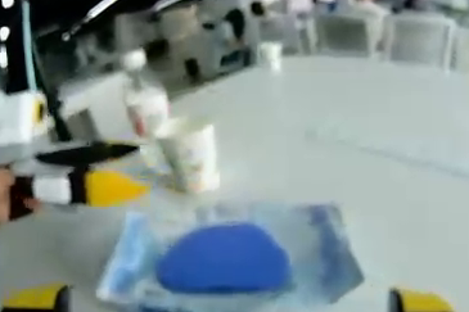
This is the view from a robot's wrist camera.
Would a ruler show the paper cup at (188, 145) as wider than 100 mm? Write 1 for yes and 0 for no. -> 0
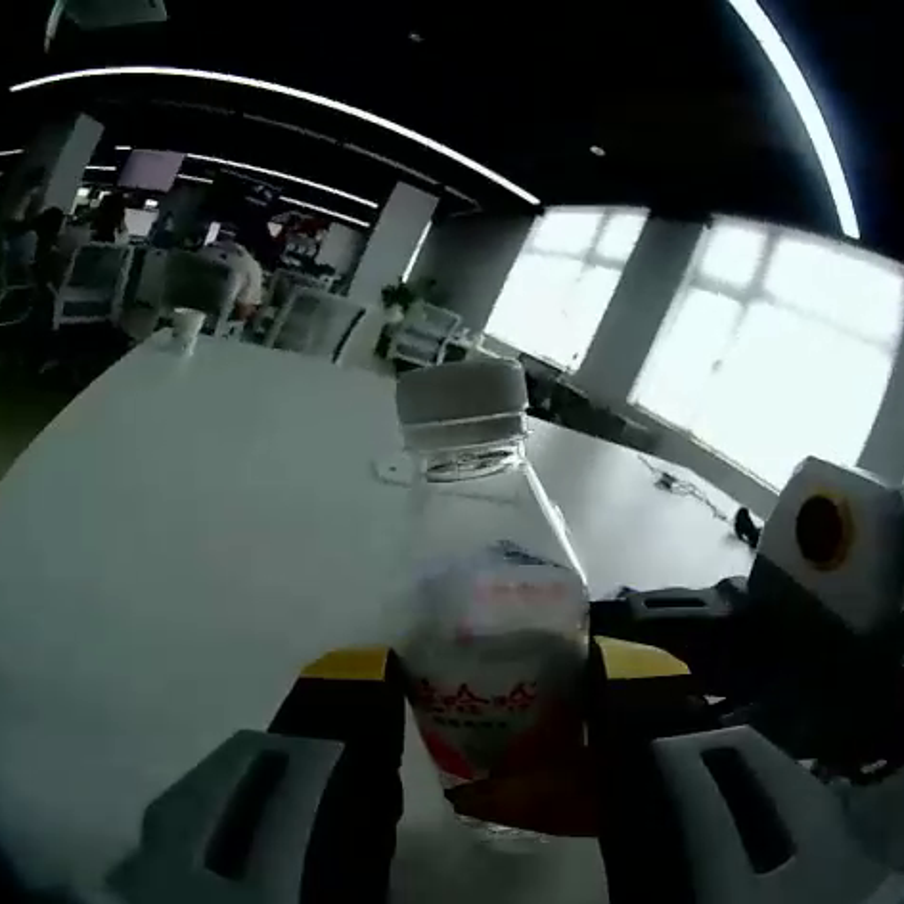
Would a ruler show the bottle as wider than 20 mm? Write 1 for yes and 0 for no. -> 1
